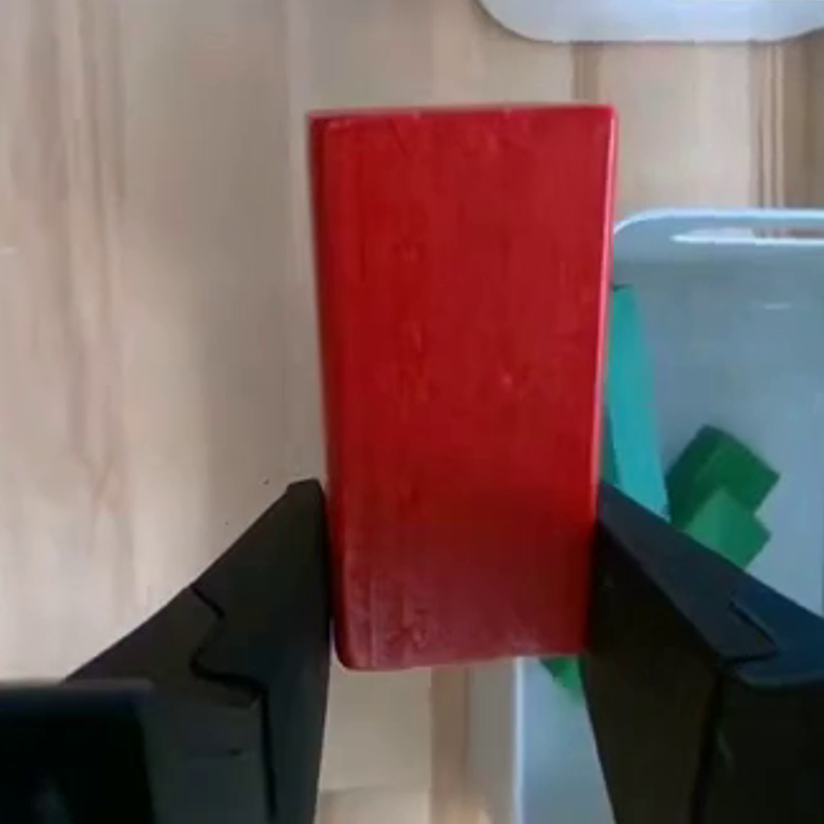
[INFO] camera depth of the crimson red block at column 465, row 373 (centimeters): 8.1
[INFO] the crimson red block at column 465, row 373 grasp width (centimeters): 2.8
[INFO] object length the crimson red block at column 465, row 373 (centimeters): 5.7
